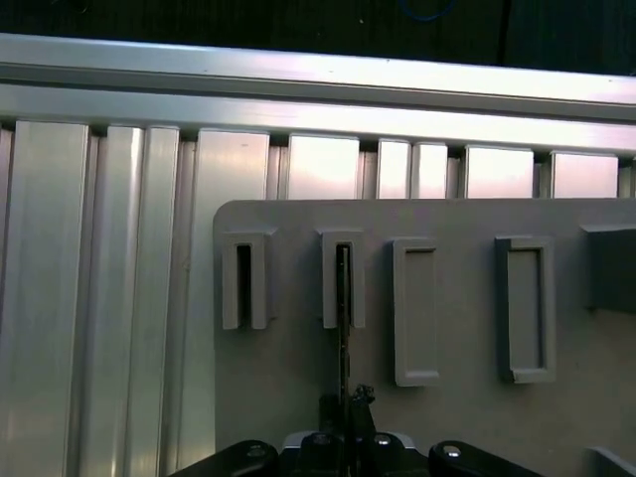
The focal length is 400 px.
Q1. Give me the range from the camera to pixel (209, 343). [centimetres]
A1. 16.8 centimetres

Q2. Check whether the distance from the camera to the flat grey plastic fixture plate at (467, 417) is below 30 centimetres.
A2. Yep

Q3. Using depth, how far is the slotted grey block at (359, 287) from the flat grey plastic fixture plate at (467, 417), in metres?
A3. 0.078 metres

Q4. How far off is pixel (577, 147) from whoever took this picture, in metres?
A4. 0.177 metres

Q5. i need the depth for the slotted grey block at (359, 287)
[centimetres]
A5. 14.5 centimetres

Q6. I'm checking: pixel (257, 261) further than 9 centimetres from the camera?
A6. Yep

